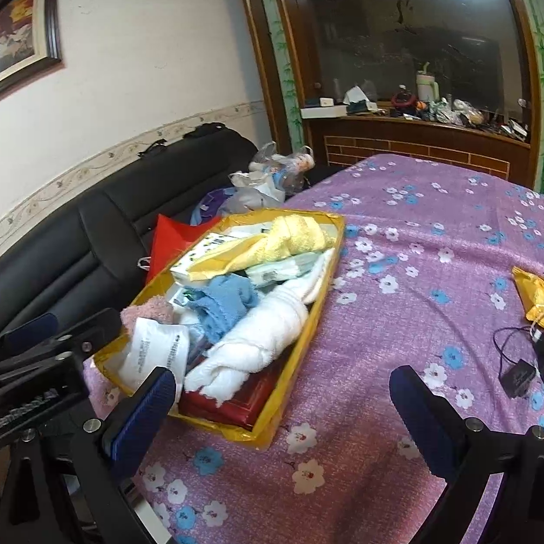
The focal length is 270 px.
Question: Going by the image alone, is the pink plush at pixel x=156, y=309 on the right or the left of the twisted white towel at pixel x=269, y=327?
Answer: left

Question: Quick check: is the twisted white towel at pixel x=269, y=327 narrow enough for fingers that open to 5 cm?
Answer: yes

